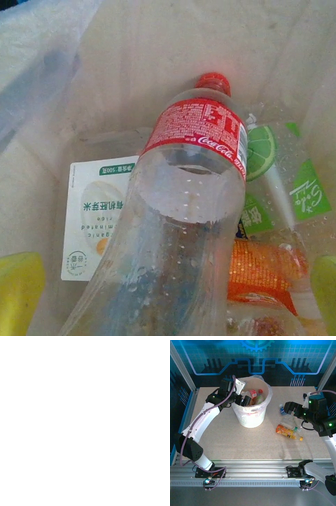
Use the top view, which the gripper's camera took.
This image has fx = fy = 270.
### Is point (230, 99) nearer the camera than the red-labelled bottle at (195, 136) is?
Nope

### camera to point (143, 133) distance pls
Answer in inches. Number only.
9.3

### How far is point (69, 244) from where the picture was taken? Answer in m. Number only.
0.197

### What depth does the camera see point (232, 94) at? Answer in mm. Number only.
227

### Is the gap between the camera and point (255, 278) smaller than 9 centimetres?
Nope

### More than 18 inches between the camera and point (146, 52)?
Nope

